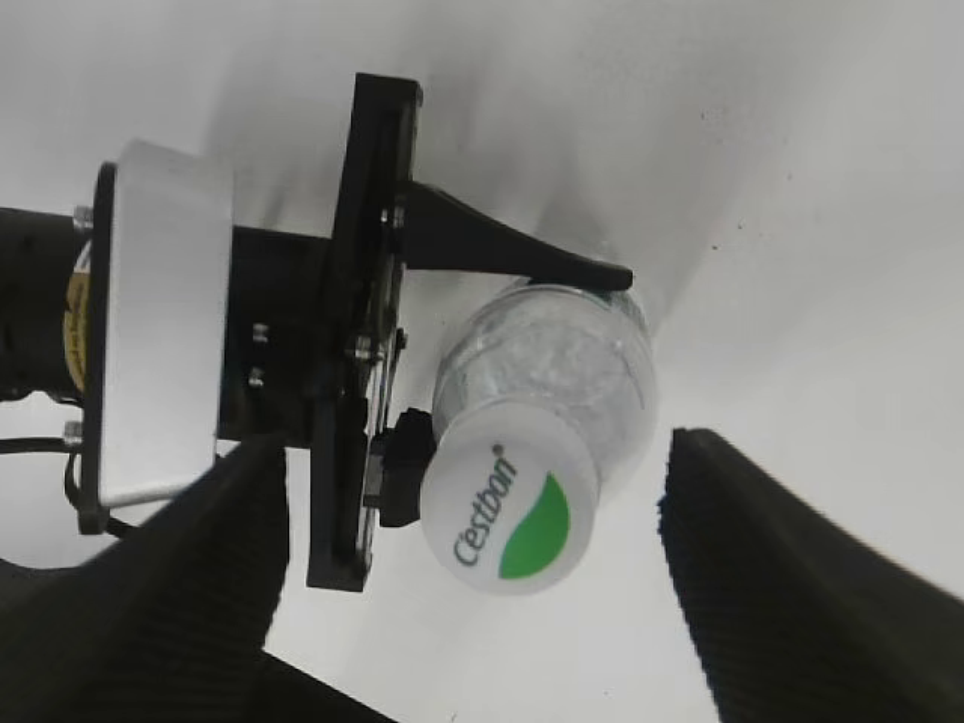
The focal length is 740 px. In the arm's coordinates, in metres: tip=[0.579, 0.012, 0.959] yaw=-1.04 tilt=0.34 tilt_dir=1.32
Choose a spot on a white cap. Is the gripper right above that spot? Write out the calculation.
White cap: at (509, 488)
Where the gripper would land: (485, 475)
Error right in the image ≈ 0.004 m
Error up in the image ≈ -0.003 m
Image right, in the arm's axes = (cos(yaw), sin(yaw)) = (cos(-1.04), sin(-1.04)) = (0.506, -0.862)
Image up, in the arm's axes = (-sin(yaw), cos(yaw)) = (0.862, 0.506)
Move = error right · image right + error up · image up = 0.004 · (0.506, -0.862) + (-0.003) · (0.862, 0.506) = (-0.001, -0.005) m
Target = tip + move = (0.579, 0.012) + (-0.001, -0.005) = (0.578, 0.007) m
Distance to move = √((-0.001)² + (-0.005)²) = 0.005 m
Lined up (within 0.02 m)? 0.005 < 0.02, so yes
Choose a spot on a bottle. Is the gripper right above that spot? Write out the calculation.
Bottle: at (544, 407)
Where the gripper would land: (485, 475)
Error right in the image ≈ 0.009 m
Error up in the image ≈ 0.010 m
Image right, in the arm's axes = (cos(yaw), sin(yaw)) = (cos(-1.04), sin(-1.04)) = (0.506, -0.862)
Image up, in the arm's axes = (-sin(yaw), cos(yaw)) = (0.862, 0.506)
Move = error right · image right + error up · image up = 0.009 · (0.506, -0.862) + 0.010 · (0.862, 0.506) = (0.013, -0.003) m
Target = tip + move = (0.579, 0.012) + (0.013, -0.003) = (0.592, 0.009) m
Distance to move = √(0.013² + (-0.003)²) = 0.013 m
Lined up (within 0.02 m)? 0.013 < 0.02, so yes
